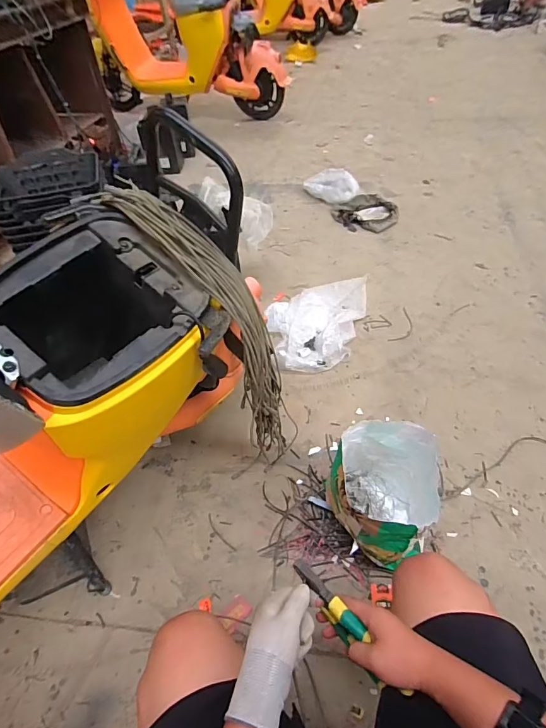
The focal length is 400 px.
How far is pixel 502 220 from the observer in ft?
5.870

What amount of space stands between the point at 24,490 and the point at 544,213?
2.151 metres

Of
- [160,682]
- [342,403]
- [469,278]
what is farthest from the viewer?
[469,278]

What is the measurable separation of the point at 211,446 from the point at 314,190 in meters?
1.485

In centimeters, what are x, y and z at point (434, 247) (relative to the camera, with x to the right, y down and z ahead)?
(66.5, -46.7, 169.1)

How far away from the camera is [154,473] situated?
103.6 cm

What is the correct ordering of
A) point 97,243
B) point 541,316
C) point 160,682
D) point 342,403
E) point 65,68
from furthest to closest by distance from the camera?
point 65,68 → point 541,316 → point 342,403 → point 97,243 → point 160,682

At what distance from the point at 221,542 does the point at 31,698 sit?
447mm

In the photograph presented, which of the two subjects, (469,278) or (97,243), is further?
(469,278)

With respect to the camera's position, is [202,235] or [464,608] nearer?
[464,608]

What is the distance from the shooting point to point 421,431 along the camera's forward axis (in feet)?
2.540

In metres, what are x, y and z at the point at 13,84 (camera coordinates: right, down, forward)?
(-1.102, -1.169, 1.873)

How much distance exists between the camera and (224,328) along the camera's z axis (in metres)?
0.622

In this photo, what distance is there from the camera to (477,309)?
141.2 centimetres

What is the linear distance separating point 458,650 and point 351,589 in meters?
0.397

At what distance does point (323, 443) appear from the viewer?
106.4cm

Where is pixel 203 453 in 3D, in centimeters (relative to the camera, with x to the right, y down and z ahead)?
(-19.0, 25.1, 107.5)

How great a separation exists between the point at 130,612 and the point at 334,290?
1.183 m

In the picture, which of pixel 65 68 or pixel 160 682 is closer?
pixel 160 682

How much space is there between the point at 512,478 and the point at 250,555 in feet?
2.213

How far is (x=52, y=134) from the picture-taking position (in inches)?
83.77

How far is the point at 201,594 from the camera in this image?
2.685ft

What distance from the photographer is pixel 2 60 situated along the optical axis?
178.9 centimetres
